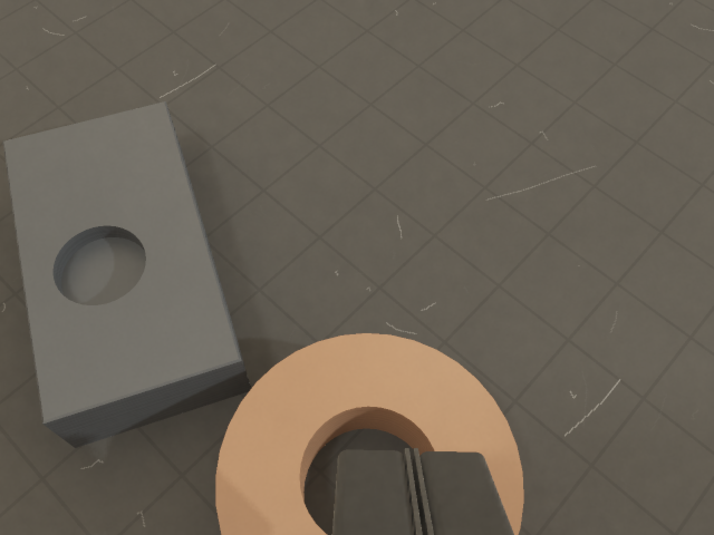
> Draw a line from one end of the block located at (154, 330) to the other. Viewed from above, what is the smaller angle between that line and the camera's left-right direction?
roughly 71°
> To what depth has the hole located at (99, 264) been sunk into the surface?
roughly 6 mm
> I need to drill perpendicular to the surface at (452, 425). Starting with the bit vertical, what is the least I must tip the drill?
roughly 0°
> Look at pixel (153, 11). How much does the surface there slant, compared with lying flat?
roughly 0°
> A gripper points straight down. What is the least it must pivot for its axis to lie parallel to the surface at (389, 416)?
roughly 0°
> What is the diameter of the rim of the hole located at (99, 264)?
roughly 23 mm
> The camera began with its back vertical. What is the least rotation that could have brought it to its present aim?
roughly 61°
